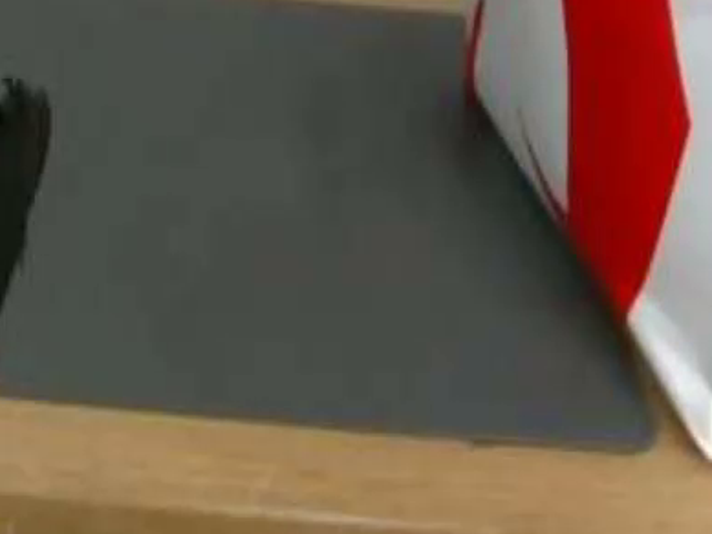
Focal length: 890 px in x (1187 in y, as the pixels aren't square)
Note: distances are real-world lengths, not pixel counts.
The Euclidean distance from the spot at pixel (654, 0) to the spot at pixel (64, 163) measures 10.8 inches.
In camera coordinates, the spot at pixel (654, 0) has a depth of 11.2 inches.
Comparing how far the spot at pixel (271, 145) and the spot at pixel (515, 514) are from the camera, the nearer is the spot at pixel (515, 514).
